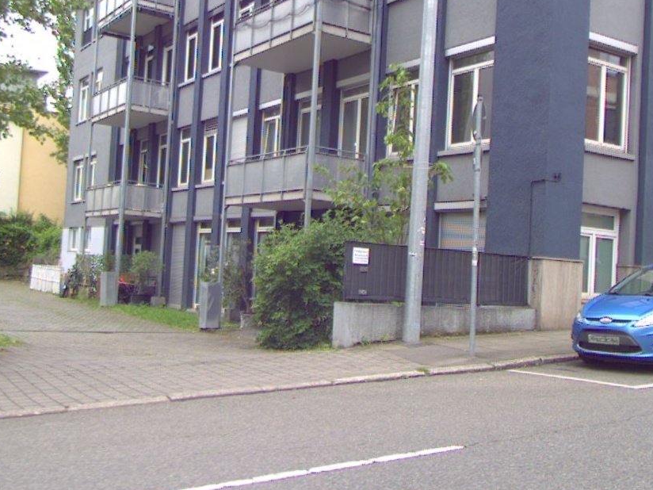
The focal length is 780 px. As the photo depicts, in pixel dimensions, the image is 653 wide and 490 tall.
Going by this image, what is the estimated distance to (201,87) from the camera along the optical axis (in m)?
27.2

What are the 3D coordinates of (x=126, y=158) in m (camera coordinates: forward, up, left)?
(32.09, 3.50, 8.44)

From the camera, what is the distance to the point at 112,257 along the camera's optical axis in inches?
1322

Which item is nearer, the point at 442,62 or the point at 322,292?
the point at 322,292

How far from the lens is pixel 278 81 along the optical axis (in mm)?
22410

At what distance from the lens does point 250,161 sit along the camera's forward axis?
20035 mm

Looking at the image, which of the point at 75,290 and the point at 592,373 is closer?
the point at 592,373

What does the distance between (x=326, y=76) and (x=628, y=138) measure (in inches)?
304

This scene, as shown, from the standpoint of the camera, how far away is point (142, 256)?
27447 millimetres

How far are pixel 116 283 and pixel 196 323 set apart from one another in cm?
910

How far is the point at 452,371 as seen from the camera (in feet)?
33.3

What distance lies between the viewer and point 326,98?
68.0ft

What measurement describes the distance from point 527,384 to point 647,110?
9.90 m

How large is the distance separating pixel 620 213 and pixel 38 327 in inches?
509

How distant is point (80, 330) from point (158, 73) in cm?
1555

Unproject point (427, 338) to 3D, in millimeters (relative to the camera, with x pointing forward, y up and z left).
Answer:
(12612, -1426, -1561)

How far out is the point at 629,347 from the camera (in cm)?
1068

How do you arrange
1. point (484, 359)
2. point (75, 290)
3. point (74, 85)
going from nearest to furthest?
point (484, 359), point (75, 290), point (74, 85)

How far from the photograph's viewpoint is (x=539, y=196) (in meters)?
15.0

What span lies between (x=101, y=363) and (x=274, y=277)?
6.07 m

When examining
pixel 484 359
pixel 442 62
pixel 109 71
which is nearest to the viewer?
pixel 484 359

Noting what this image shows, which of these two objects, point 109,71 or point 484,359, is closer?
point 484,359

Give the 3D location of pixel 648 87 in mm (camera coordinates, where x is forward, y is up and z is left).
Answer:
(16874, 3139, -6614)
